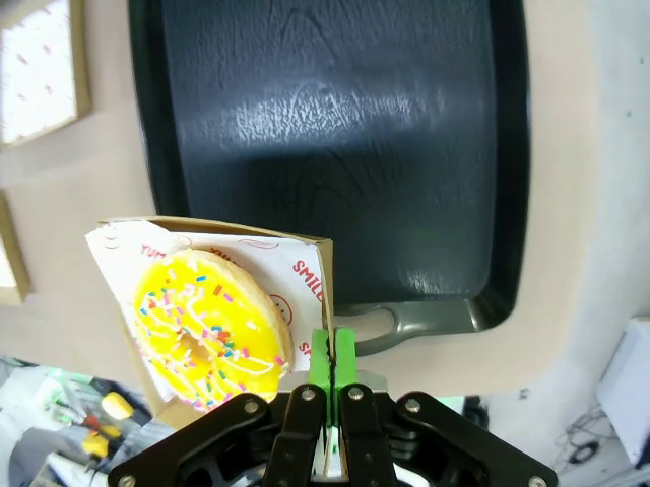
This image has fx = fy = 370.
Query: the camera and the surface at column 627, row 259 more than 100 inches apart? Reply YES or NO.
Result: NO
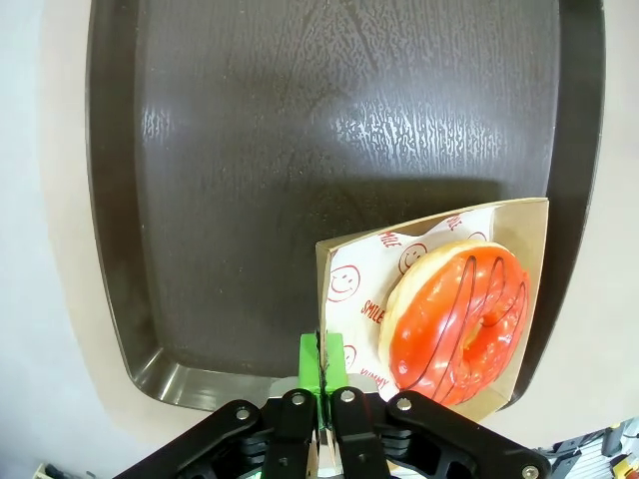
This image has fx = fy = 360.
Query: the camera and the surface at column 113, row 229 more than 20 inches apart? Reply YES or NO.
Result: NO
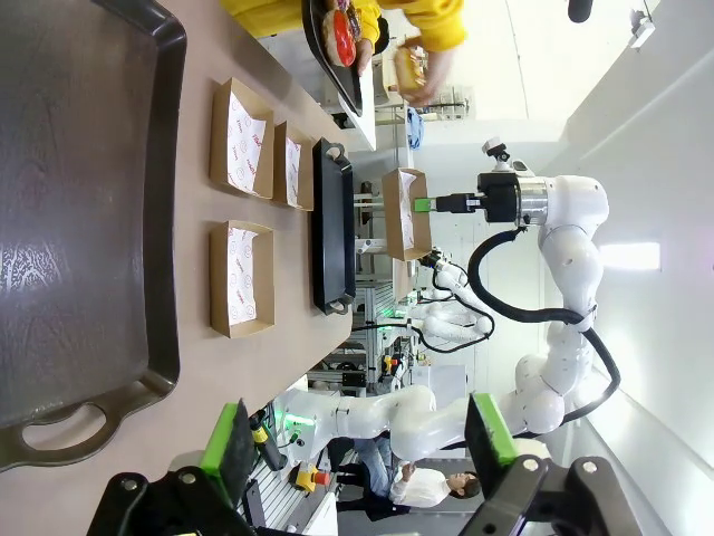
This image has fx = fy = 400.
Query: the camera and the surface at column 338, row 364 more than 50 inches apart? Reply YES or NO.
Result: YES
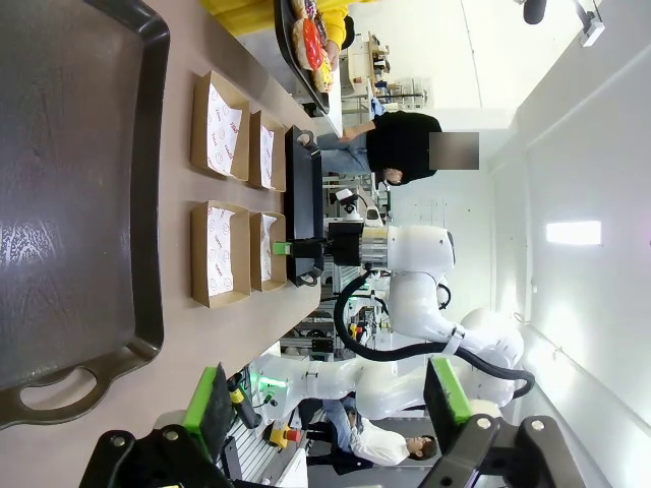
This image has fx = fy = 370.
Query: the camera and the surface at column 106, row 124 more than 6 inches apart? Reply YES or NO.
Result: YES
